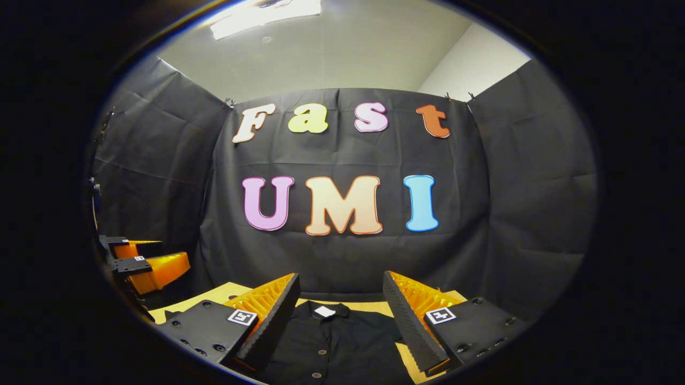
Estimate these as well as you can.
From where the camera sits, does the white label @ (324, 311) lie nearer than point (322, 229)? yes
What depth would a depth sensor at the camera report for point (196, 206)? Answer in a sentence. From where the picture was taken, point (196, 206) is about 80.5cm away.
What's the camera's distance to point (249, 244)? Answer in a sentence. The range from the camera to point (249, 244) is 82.5cm.
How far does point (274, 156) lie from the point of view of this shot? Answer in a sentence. In this image, the depth of point (274, 156) is roughly 87.0cm.
